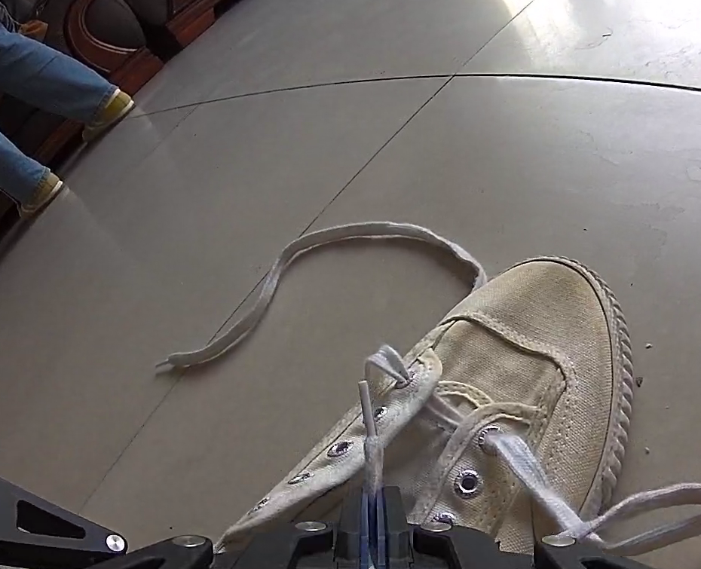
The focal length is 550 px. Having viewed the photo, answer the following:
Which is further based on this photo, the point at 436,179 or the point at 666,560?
the point at 436,179

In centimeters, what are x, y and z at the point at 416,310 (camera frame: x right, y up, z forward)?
(3.5, -1.4, 30.1)

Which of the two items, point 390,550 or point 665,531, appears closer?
point 390,550

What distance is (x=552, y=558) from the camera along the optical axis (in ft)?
0.245

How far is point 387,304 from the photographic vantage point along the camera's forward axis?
0.316 metres

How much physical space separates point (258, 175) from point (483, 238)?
0.981ft

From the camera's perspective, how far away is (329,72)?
650 millimetres

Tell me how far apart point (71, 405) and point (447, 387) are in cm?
41.6

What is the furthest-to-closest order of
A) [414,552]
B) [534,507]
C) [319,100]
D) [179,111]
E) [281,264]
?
[179,111] → [319,100] → [281,264] → [534,507] → [414,552]

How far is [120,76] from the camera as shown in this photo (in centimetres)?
160.2

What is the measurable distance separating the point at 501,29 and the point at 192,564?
534 mm

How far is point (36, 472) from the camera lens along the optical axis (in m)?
0.434

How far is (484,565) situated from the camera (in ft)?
0.249

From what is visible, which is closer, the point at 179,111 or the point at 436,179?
the point at 436,179

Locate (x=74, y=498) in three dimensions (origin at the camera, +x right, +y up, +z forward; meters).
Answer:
(-0.212, -0.155, 0.370)

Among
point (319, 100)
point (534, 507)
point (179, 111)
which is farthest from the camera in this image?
point (179, 111)

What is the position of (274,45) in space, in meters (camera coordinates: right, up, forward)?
(-0.132, 0.418, 0.920)

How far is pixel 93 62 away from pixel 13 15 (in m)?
0.669

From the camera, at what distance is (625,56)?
0.361 meters

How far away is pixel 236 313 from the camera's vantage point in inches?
15.69

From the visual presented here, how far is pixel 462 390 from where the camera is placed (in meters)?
0.178

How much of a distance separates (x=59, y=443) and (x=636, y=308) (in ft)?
1.499
